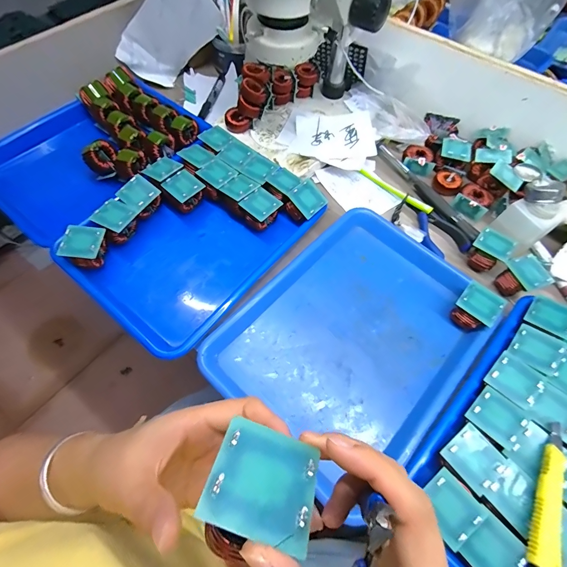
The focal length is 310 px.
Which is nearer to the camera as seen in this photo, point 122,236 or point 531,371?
point 531,371

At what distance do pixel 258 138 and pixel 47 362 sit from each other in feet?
3.75

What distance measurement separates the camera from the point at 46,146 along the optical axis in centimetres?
55.9

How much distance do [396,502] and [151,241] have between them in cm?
44.2

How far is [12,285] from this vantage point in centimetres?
124.8

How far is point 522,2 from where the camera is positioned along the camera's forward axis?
61.0 cm

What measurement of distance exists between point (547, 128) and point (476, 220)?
0.19 metres

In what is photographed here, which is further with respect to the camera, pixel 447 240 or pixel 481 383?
pixel 447 240

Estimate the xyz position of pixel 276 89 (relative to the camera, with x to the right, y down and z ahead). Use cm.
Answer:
(-1.3, -34.8, 56.1)

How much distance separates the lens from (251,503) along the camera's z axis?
0.13 meters

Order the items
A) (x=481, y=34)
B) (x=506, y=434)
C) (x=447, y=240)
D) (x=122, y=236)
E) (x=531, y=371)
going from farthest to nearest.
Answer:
(x=481, y=34) > (x=447, y=240) > (x=122, y=236) > (x=531, y=371) > (x=506, y=434)

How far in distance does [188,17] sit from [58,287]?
3.393ft

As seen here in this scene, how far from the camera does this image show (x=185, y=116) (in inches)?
20.89

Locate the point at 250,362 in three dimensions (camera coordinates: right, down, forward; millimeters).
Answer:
(-41, 97, 387)

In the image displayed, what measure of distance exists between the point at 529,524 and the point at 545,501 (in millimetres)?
26

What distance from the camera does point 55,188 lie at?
604 millimetres

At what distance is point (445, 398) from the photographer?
0.34m

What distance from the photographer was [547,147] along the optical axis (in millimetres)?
520

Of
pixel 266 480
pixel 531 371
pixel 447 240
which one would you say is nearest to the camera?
pixel 266 480

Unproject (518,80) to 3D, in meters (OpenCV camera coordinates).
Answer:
(0.373, -0.322, 0.496)

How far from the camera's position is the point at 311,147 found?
0.54 meters

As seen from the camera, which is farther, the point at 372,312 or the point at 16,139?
the point at 16,139

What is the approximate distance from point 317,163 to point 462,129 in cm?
28.5
